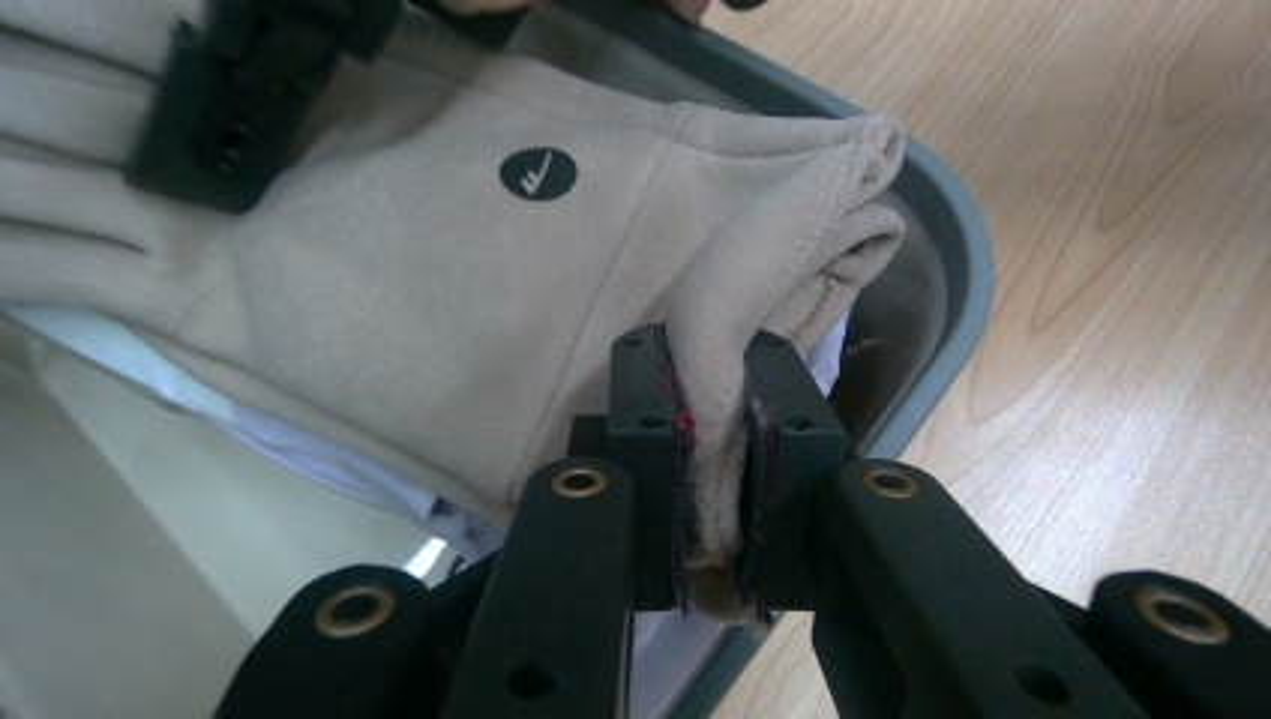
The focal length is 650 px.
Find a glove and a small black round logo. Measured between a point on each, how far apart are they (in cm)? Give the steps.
Glove: pixel (511, 214), depth ≈ 12.8 cm
Small black round logo: pixel (541, 172), depth ≈ 13.2 cm
Difference across the image ≈ 1.1 cm
Depth difference = 13.2 - 12.8 = 0.4 cm
Distance = √(difference across the image² + depth difference²) = √(1.1² + 0.4²) = 1.2 cm
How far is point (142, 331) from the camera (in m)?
0.128
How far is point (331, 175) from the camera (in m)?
0.135
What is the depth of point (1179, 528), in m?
0.178
